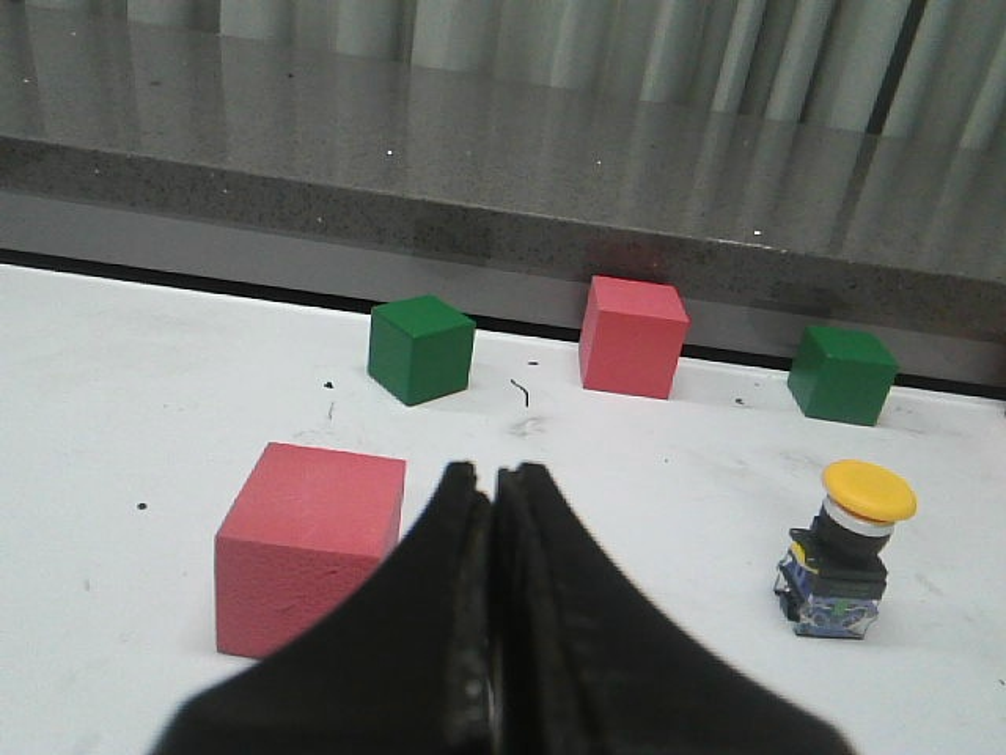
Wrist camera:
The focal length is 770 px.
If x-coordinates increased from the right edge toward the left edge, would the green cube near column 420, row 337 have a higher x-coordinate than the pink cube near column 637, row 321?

Yes.

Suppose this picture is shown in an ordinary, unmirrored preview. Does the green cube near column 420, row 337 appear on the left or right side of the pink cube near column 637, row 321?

Left.

